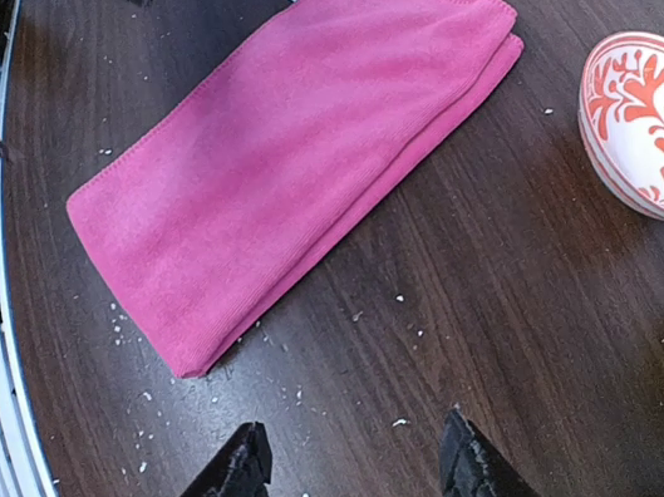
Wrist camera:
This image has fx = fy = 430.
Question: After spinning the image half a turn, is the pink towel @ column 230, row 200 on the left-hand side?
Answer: no

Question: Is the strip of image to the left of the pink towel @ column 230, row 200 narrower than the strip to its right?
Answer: yes

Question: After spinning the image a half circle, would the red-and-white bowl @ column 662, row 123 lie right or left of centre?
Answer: left

